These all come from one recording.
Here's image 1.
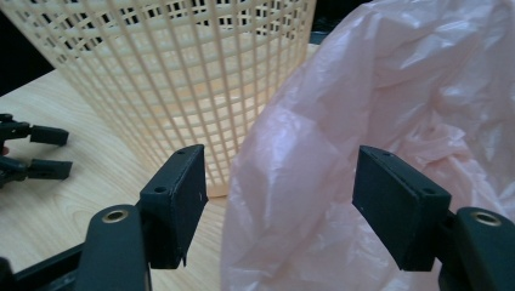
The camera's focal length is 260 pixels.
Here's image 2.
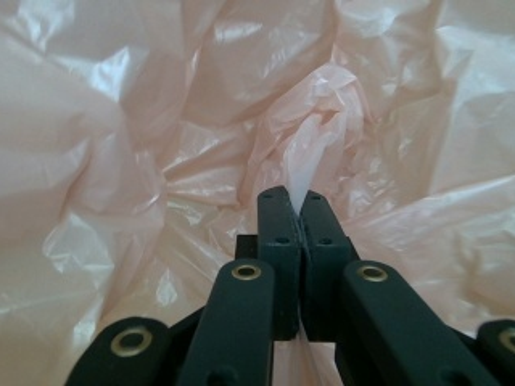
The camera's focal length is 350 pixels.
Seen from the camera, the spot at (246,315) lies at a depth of 6.3 centimetres.
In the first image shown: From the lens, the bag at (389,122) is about 23.1 centimetres away.
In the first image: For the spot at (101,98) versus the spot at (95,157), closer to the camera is the spot at (101,98).
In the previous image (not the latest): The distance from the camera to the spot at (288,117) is 15.6 centimetres.
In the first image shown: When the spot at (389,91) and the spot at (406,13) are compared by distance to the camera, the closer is the spot at (406,13).
